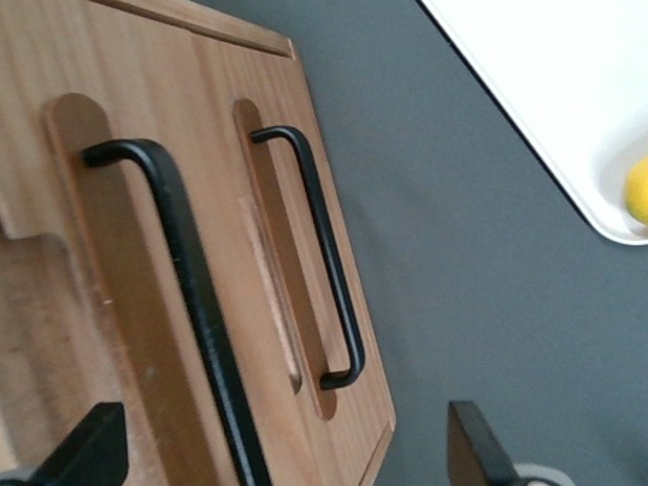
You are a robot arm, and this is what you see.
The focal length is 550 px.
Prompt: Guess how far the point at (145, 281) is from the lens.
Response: 21.1 centimetres.

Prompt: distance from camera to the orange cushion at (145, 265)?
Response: There isn't an orange cushion in this view.

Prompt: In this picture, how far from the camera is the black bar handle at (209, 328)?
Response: 19.4 centimetres.

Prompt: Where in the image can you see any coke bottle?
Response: This photo doesn't show any coke bottle.

